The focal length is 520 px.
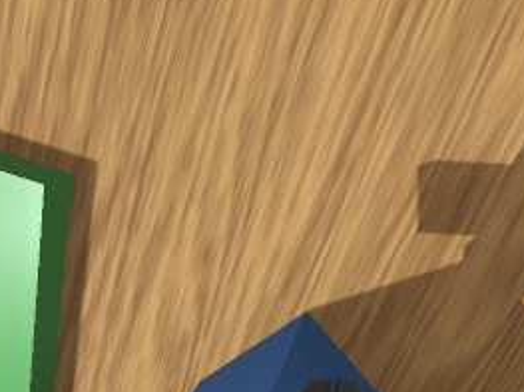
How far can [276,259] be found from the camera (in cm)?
15.7

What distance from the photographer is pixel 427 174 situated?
13.7cm

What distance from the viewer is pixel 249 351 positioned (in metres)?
0.17

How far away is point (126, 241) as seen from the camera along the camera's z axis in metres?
0.17

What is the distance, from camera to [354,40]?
0.439 feet

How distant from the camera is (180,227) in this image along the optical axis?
0.16 m

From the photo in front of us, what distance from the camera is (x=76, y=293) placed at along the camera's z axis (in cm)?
18.0

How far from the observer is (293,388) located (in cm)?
12.8

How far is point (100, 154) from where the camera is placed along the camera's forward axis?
16.3 centimetres
